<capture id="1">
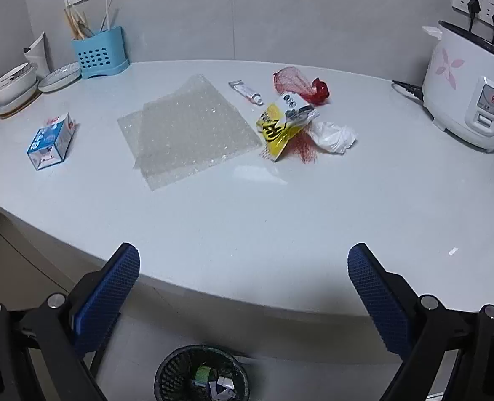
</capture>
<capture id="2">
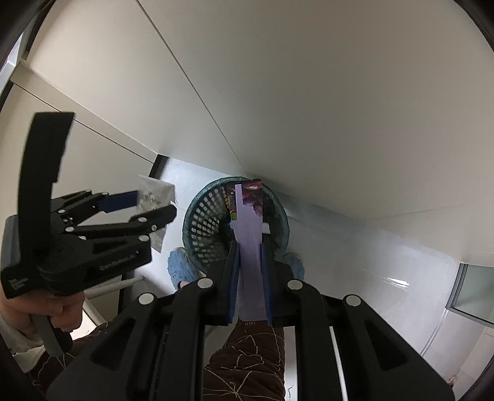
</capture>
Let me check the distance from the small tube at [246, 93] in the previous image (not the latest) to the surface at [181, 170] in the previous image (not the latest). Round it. 8 in
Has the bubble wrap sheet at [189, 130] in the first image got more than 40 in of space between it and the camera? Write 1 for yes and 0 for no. 0
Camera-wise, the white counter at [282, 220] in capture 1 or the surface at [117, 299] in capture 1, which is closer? the surface at [117, 299] in capture 1
